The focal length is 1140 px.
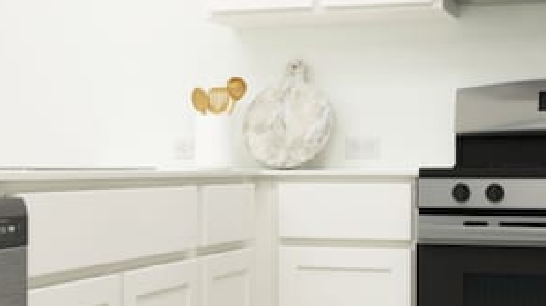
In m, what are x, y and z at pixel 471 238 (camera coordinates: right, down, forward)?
(0.55, 0.24, 3.16)

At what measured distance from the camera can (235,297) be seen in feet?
10.4

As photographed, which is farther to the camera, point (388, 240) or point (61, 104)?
point (61, 104)

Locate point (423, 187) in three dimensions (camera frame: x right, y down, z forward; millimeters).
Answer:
(421, 96, 3213)

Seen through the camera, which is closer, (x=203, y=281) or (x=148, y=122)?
(x=203, y=281)

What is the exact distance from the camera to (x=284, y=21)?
146 inches

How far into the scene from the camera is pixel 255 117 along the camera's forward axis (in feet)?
12.4

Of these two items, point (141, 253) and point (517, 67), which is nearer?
point (141, 253)

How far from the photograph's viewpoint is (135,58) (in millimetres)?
3993

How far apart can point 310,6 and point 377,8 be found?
202mm

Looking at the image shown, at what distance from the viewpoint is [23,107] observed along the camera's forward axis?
4.09m

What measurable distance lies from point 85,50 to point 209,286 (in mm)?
1379

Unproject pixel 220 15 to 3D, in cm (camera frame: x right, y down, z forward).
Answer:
(-17, -43, 360)

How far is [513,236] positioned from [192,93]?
1.21 meters

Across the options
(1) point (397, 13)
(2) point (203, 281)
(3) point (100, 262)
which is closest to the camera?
(3) point (100, 262)

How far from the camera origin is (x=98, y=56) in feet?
13.2

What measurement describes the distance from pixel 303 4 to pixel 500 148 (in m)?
0.75

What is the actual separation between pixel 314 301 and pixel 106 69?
4.01 feet

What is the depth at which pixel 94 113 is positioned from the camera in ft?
13.2

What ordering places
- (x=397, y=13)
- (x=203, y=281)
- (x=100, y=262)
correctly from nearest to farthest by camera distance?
(x=100, y=262)
(x=203, y=281)
(x=397, y=13)

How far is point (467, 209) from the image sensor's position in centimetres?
318

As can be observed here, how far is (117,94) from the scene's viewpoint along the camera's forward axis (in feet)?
13.1

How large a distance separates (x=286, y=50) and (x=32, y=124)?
0.97m
